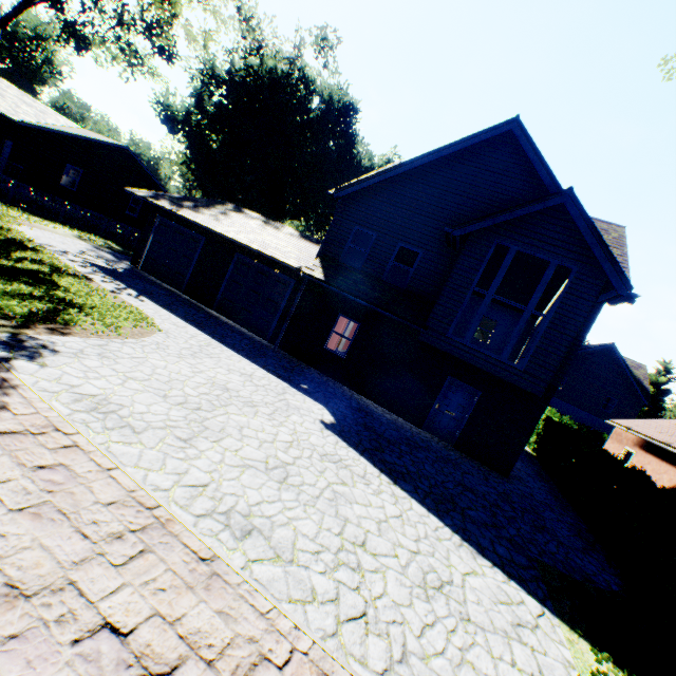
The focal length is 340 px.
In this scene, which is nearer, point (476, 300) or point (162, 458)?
point (162, 458)

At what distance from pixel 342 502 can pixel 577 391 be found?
41011mm

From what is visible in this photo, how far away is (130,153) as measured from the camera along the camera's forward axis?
26.8m

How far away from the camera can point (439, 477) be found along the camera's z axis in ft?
28.9

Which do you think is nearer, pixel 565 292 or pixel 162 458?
pixel 162 458

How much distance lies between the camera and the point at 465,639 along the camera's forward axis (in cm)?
410

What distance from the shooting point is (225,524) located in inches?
162

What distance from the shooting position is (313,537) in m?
4.60

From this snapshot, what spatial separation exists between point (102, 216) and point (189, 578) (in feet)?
104

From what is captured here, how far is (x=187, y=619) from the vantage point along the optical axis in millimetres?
2902

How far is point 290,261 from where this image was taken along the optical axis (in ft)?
45.2

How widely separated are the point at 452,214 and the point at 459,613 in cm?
1190

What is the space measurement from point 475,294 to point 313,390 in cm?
1480

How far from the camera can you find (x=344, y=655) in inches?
128

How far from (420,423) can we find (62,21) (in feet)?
72.5

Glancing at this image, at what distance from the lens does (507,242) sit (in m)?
10.9

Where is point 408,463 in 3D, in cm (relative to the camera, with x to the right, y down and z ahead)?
(183, 325, 879)

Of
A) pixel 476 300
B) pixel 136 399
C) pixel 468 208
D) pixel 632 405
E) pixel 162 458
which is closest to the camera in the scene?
pixel 162 458

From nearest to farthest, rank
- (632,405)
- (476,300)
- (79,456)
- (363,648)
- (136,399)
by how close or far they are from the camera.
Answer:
(363,648) → (79,456) → (136,399) → (476,300) → (632,405)

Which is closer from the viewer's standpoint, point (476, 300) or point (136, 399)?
point (136, 399)

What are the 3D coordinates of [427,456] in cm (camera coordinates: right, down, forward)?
(263, 350, 996)

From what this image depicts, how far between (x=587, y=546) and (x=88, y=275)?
17698 mm

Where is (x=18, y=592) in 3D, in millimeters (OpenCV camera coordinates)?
(-2395, 1904, 2533)
